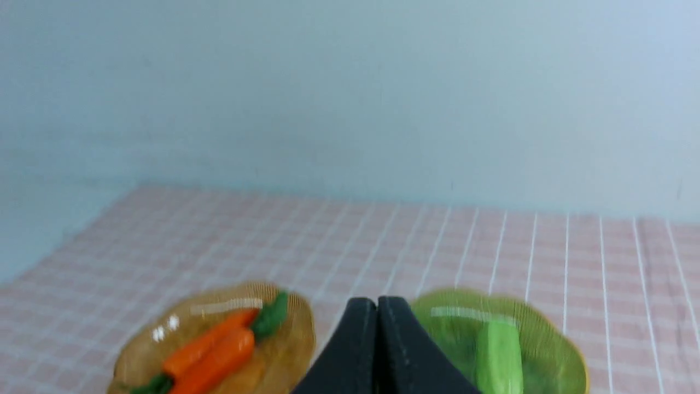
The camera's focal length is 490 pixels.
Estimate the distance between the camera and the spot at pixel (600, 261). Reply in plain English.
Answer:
In this image, the depth of the spot at pixel (600, 261) is roughly 57.7 centimetres.
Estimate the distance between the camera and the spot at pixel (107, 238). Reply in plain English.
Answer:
In this image, the depth of the spot at pixel (107, 238) is roughly 73.0 centimetres.
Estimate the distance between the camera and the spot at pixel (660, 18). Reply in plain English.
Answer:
In this image, the depth of the spot at pixel (660, 18) is roughly 46.5 centimetres.
